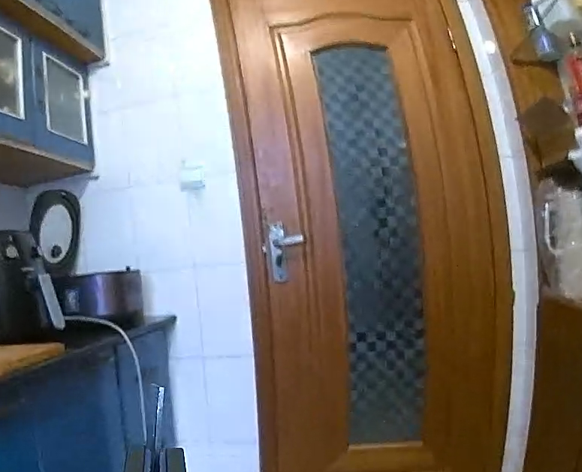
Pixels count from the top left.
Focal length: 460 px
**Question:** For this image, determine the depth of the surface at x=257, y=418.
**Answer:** About 1440 millimeters

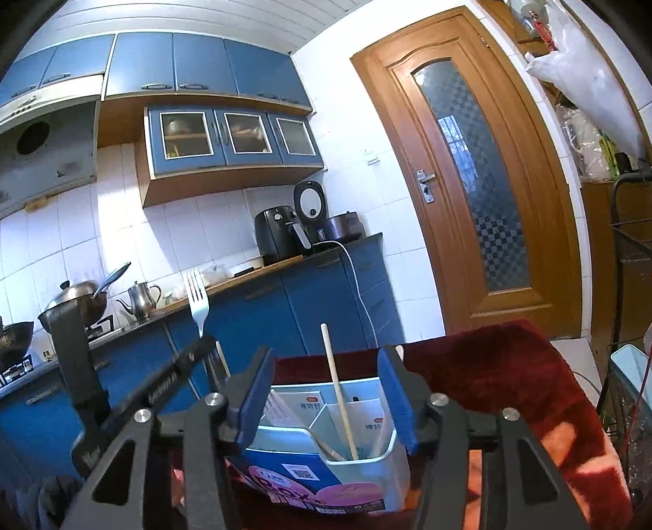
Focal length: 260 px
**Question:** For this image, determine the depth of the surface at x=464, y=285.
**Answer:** About 1241 millimeters

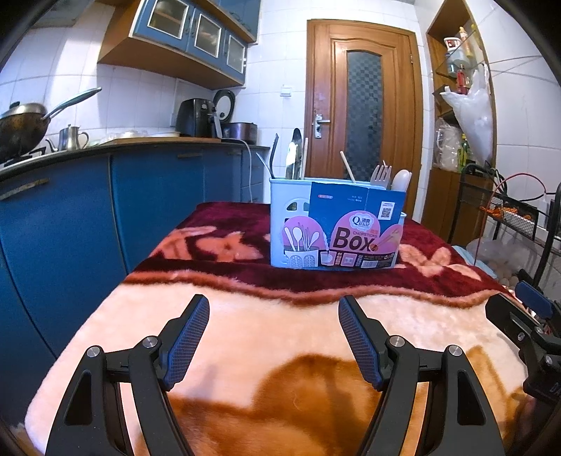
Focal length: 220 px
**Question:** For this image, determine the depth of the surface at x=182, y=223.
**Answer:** About 414 millimeters

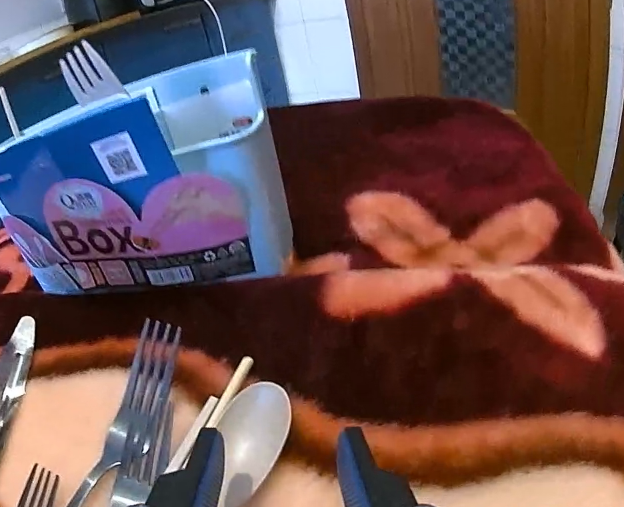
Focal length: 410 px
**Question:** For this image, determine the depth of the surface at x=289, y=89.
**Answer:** About 1543 millimeters

